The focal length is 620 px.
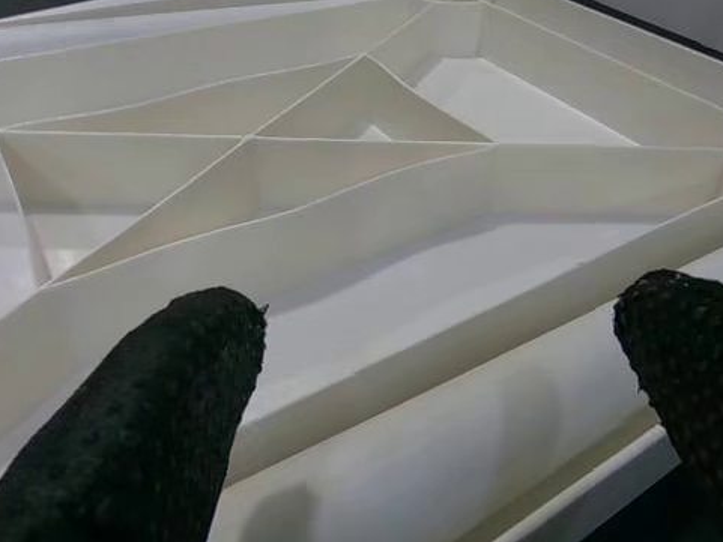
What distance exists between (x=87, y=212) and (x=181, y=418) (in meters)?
0.197

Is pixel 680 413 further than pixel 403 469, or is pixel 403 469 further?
pixel 403 469

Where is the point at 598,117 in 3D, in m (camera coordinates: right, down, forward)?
(0.127, -0.082, 0.317)

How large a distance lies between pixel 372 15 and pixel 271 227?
0.668 feet

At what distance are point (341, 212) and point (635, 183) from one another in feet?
0.402

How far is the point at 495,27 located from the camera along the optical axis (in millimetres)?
366

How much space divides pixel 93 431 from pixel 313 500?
0.065m

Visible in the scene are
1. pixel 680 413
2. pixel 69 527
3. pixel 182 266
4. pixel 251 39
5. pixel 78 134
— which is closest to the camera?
pixel 69 527

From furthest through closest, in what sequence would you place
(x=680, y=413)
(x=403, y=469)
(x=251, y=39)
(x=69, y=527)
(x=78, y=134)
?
(x=251, y=39) > (x=78, y=134) > (x=403, y=469) > (x=680, y=413) > (x=69, y=527)

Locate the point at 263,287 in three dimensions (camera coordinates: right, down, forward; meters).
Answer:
(-0.032, 0.005, 0.208)

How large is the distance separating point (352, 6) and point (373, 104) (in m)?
0.084

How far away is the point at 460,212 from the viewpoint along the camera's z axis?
241 millimetres

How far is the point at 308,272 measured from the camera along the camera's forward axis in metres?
0.217

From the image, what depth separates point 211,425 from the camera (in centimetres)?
8.0

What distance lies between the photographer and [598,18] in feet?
1.166

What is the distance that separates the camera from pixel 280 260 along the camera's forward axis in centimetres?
20.9

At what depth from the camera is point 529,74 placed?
1.140ft

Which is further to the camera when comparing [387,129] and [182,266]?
[387,129]

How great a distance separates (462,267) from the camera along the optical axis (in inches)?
8.77

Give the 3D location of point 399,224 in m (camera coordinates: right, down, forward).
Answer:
(0.015, -0.017, 0.229)

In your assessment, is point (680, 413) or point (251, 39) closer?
point (680, 413)

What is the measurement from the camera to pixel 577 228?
0.241 m

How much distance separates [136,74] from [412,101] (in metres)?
0.129
